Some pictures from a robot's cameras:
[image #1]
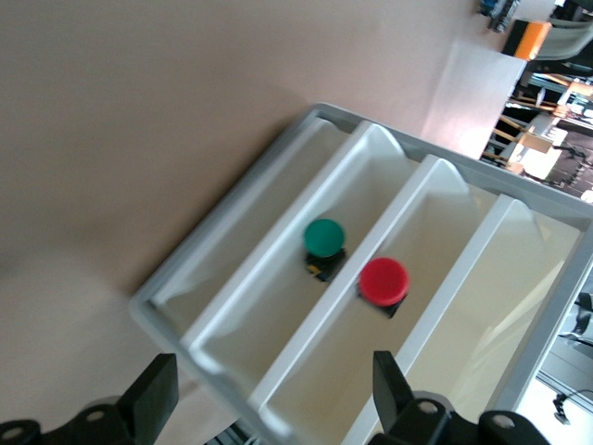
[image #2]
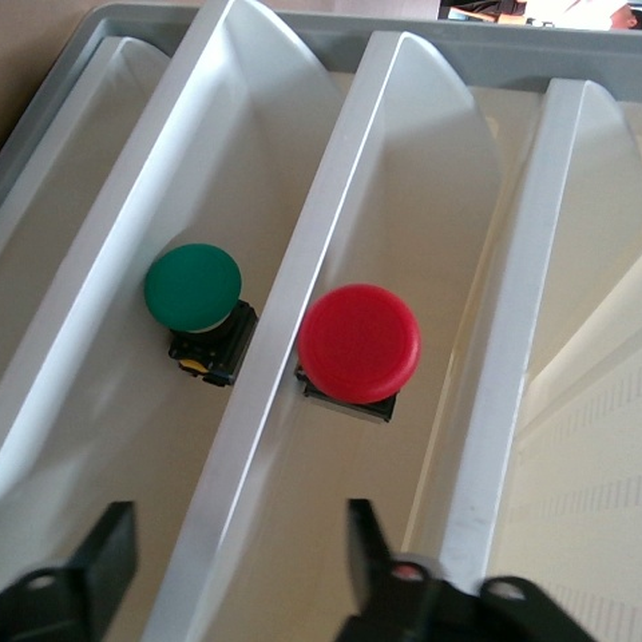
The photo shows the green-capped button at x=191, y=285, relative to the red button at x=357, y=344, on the left.
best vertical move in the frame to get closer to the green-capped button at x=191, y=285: up
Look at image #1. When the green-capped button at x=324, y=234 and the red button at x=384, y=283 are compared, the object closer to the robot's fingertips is the red button.
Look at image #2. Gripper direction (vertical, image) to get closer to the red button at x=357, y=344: up.
